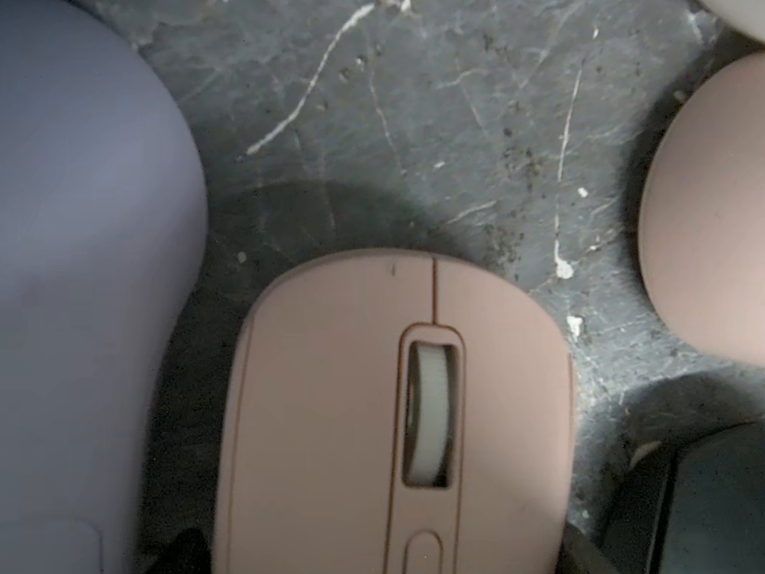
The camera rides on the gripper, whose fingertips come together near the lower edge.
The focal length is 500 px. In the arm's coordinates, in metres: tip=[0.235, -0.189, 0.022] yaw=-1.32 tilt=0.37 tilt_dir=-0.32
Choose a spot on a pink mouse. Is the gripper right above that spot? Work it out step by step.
Pink mouse: pixel (400, 472)
Spot straight below the gripper: (378, 562)
Offset right in the image ≈ -0.002 m
Offset up in the image ≈ 0.029 m
Image right, in the arm's axes = (cos(yaw), sin(yaw)) = (cos(-1.32), sin(-1.32)) = (0.248, -0.969)
Image up, in the arm's axes = (-sin(yaw), cos(yaw)) = (0.969, 0.248)
Move = offset right × image right + offset up × image up = -0.002 × (0.248, -0.969) + 0.029 × (0.969, 0.248) = (0.028, 0.009) m
Target = tip + move = (0.235, -0.189) + (0.028, 0.009) = (0.263, -0.180) m
Distance to move = √(0.028² + 0.009²) = 0.029 m
Lined up (within 0.02 m)? 0.029 ≥ 0.02, so no
